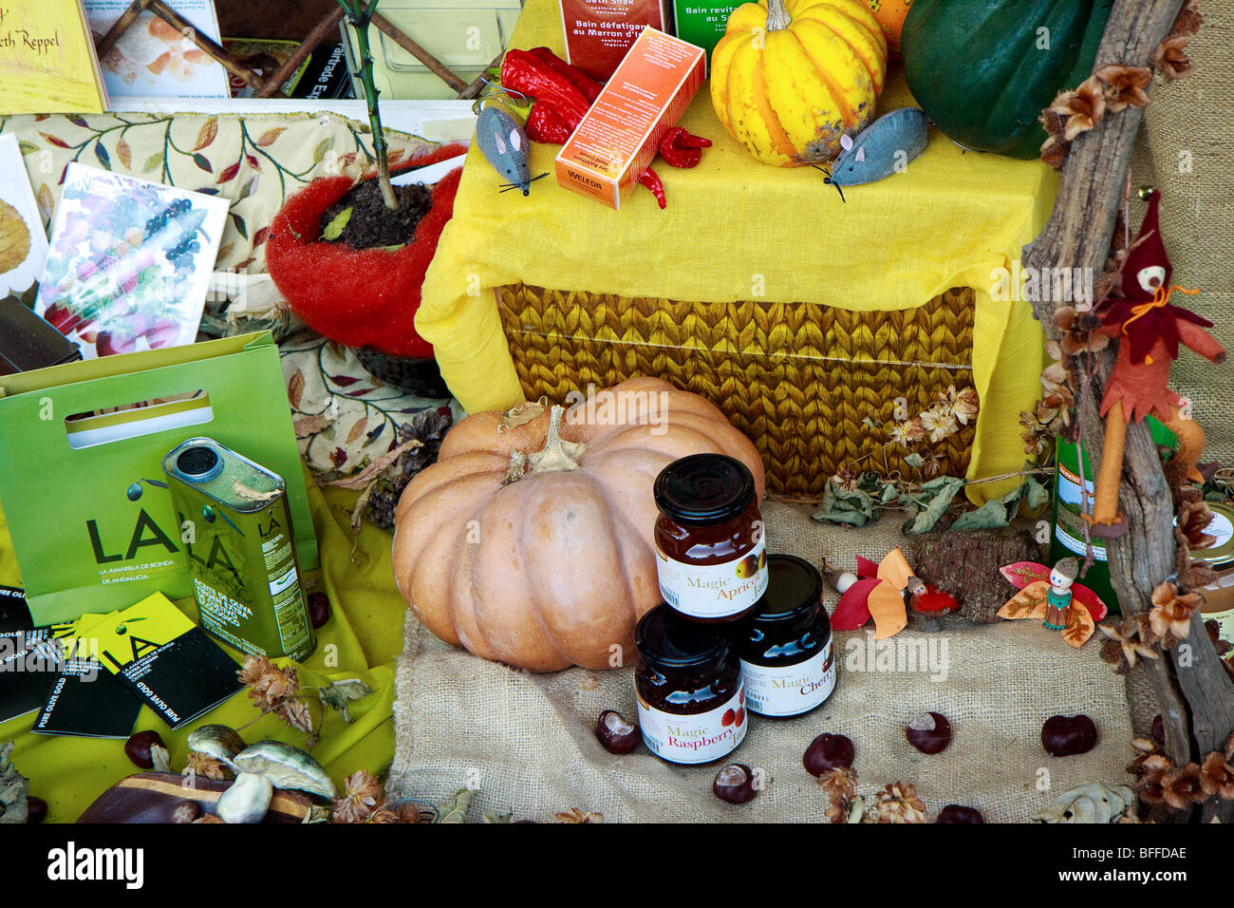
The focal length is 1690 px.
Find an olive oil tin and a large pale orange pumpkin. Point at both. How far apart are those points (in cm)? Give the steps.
Olive oil tin: at (239, 549), depth ≈ 110.0 cm
Large pale orange pumpkin: at (551, 522), depth ≈ 107.3 cm
Gap in the image plane ≈ 20.5 cm
Depth gap = 110.0 − 107.3 = 2.7 cm
Straight-line distance = √(gap in the image plane² + depth gap²) = √(20.5² + 2.7²) = 20.7 cm
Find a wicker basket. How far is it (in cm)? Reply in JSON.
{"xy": [760, 369], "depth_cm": 119.1}
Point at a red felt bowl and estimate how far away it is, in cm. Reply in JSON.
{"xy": [352, 274], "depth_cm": 124.4}
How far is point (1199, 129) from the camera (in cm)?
111.8
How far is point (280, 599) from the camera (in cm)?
112.2
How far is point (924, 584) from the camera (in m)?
1.107
